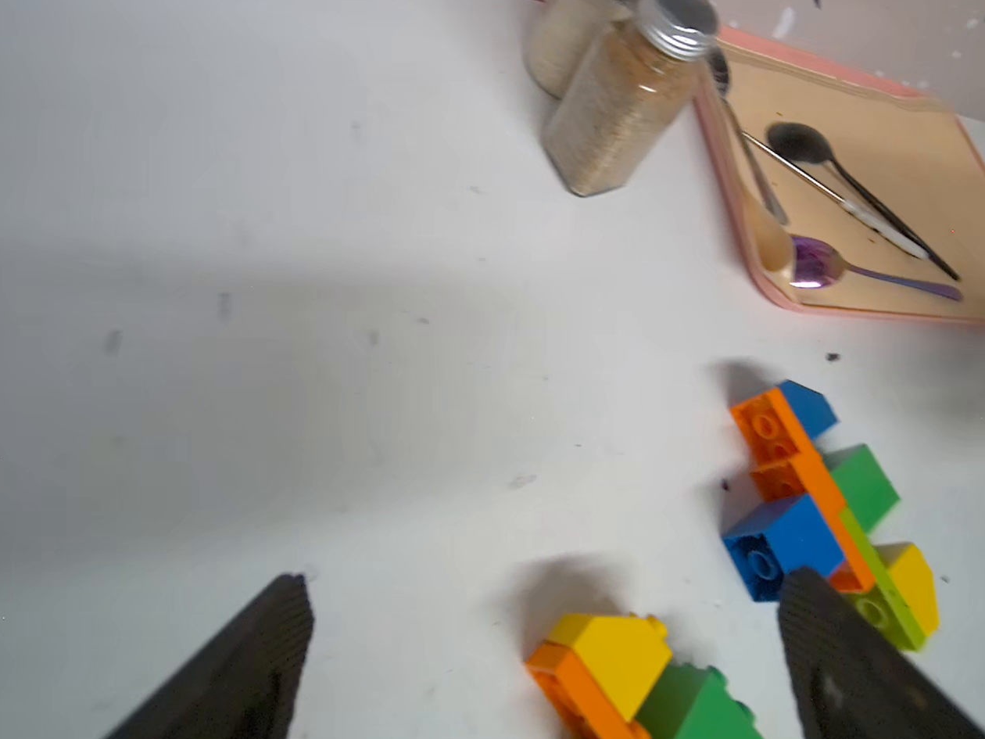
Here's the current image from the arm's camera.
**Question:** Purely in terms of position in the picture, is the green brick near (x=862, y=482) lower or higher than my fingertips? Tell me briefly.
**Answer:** In the picture, the green brick near (x=862, y=482) appears higher than the fingertips.

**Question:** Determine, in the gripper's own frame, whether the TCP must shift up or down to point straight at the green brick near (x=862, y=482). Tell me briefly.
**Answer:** Move down.

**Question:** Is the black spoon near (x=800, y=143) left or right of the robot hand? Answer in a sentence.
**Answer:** With the gripper as reference, the black spoon near (x=800, y=143) sits to the right.

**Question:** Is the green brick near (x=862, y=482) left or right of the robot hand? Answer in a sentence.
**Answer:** With the gripper as reference, the green brick near (x=862, y=482) sits to the right.

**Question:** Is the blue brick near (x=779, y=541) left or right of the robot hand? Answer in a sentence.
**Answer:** With the gripper as reference, the blue brick near (x=779, y=541) sits to the right.

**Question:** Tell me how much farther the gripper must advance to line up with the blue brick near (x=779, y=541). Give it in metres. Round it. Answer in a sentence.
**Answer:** Along the gripper's pointing direction, the blue brick near (x=779, y=541) lies ahead of the fingertips by 0.11m.

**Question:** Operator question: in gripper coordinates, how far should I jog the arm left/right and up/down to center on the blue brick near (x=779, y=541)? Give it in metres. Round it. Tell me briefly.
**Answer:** Go 0.11m to the right and 0.12m down.

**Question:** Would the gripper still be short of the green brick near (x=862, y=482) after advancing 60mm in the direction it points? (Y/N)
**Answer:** Y.

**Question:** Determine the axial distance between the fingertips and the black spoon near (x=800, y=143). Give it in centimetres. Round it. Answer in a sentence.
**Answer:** Counting only the direction the gripper points, the black spoon near (x=800, y=143) is ahead of the jaw tips by 38cm.

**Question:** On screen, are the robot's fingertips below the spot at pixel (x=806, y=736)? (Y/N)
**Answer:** N.

